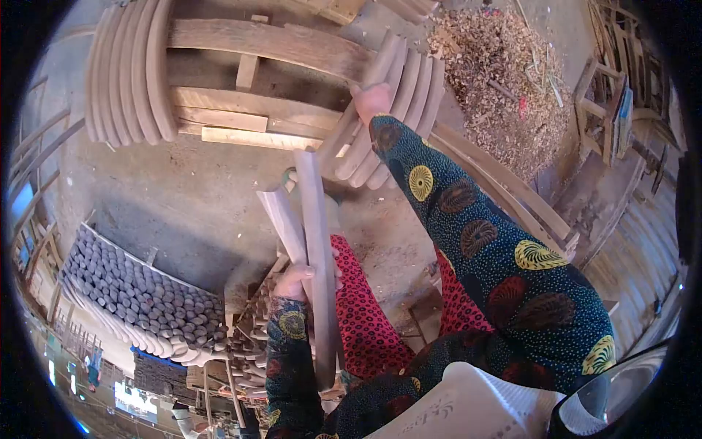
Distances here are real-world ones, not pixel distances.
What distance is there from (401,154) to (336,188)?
0.519m

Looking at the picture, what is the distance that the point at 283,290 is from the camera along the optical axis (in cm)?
34.2

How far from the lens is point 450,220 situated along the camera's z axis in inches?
9.24

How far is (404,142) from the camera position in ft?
1.056

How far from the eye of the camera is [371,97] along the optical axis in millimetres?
418

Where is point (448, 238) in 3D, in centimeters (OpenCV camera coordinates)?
(10.7, 3.3, 23.1)

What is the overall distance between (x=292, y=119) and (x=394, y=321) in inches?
78.75

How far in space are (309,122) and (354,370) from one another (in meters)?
0.620

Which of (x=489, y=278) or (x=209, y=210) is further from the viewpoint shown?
(x=209, y=210)

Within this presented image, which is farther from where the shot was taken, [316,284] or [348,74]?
[348,74]

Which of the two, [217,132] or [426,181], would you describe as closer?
[426,181]

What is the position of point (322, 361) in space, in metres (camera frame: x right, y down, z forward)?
(-0.051, 0.259, 0.314)

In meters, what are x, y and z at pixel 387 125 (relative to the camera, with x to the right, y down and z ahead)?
(0.060, -0.141, 0.359)

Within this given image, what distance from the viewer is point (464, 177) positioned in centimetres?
25.8

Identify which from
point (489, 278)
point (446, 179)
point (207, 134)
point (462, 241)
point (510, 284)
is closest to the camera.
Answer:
point (510, 284)

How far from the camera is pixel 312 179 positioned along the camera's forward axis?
31.1cm

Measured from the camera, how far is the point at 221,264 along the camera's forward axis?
945mm

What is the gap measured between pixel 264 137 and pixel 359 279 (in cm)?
47.0

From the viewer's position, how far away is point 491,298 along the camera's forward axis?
0.162m

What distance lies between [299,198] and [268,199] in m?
0.048

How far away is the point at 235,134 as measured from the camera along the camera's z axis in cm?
50.1

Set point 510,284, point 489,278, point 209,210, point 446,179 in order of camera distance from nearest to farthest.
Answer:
point 510,284, point 489,278, point 446,179, point 209,210

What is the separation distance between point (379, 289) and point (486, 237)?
129.7 cm
